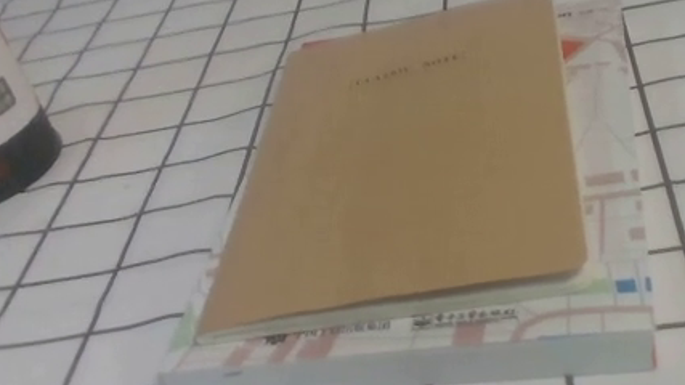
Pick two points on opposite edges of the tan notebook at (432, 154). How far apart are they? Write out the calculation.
Real size ≈ 13.9 cm
Endpoints: (246, 188), (568, 131)
Size in the image = √((568 - 246)² + (188 - 131)²) = 327 px
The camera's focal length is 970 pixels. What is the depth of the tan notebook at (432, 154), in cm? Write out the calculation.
Depth = focal length · real size / size in the image = 970 · 13.9 / 327 = 41.2 cm
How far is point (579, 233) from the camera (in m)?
0.336
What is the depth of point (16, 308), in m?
0.423
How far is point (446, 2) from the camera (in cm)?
57.2
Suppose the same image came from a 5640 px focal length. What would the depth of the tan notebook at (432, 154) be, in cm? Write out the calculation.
Depth = focal length · real size / size in the image = 5640 · 13.9 / 327 = 239.7 cm
